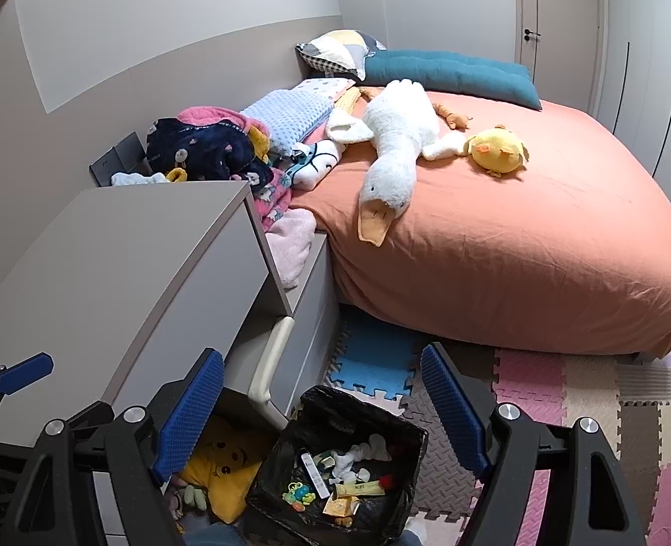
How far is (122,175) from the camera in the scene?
618mm

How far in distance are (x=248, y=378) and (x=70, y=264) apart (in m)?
0.381

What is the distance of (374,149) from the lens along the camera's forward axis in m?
0.986

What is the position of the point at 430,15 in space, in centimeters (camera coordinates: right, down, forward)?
(83.4, -216.0, 182.8)

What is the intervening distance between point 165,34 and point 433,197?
94.2 cm

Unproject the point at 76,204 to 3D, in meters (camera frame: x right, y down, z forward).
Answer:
(-0.563, -0.149, 0.482)

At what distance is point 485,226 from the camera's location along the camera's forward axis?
28.51 inches

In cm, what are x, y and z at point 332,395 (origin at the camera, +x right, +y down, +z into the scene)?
(-0.6, 30.0, 71.5)

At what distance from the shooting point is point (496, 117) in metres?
1.204

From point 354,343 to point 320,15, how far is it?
2117 millimetres

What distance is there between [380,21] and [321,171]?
87.16 inches

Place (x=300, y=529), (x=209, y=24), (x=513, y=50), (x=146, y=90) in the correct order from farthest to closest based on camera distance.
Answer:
(x=513, y=50), (x=209, y=24), (x=146, y=90), (x=300, y=529)

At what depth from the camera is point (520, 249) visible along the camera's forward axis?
69.0 cm

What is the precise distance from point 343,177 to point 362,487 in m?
0.889

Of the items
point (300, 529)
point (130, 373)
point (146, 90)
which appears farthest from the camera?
point (146, 90)

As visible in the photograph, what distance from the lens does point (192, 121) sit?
649mm

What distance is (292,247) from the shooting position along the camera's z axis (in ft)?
2.337

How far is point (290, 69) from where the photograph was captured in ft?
4.569

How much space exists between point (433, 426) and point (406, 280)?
45.2 centimetres

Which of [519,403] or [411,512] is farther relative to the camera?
[519,403]

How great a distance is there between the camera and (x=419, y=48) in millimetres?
2088

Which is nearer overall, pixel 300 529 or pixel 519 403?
pixel 300 529

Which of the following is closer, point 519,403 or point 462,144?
point 519,403
